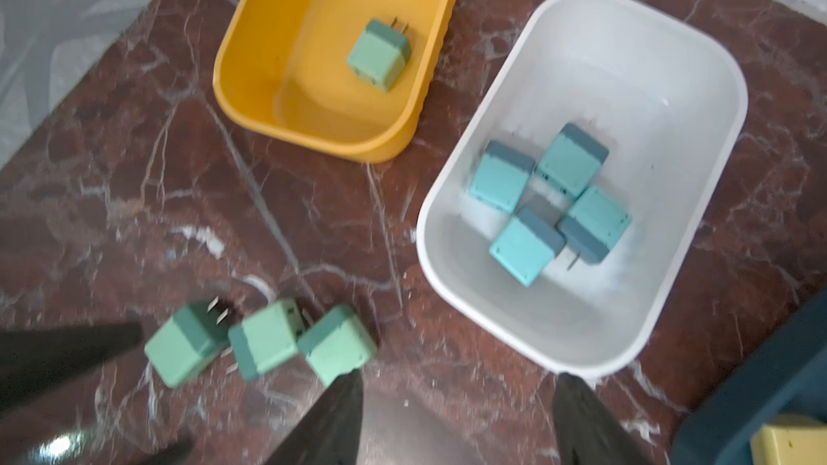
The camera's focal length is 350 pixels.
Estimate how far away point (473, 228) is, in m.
0.295
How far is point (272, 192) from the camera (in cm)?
31.4
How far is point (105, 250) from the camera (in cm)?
31.1
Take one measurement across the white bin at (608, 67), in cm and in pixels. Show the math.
Actual size ≈ 24.8 cm
Opposite edges: (501, 339), (663, 14)
Size in pixels = √((663 − 501)² + (339 − 14)²) = 363 px
